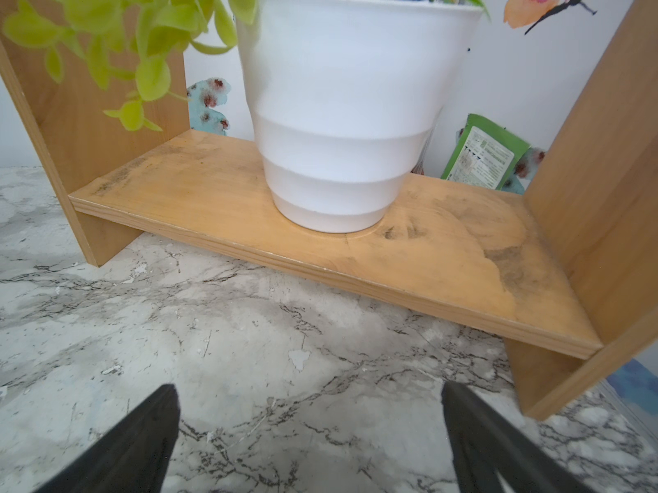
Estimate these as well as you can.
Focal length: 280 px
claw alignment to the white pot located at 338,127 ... right by 0.015 m, then up by 0.076 m
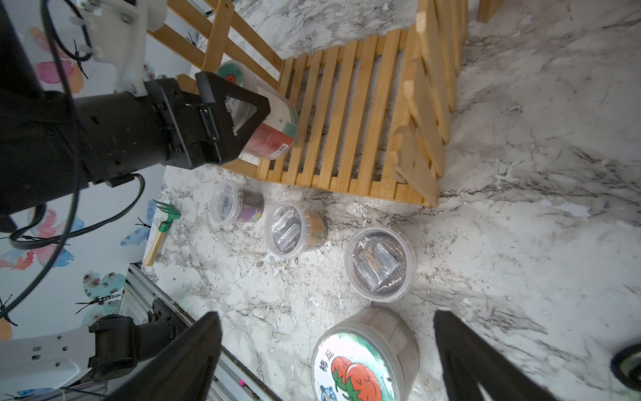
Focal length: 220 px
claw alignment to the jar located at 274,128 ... left by 0.059 m, then up by 0.039 m
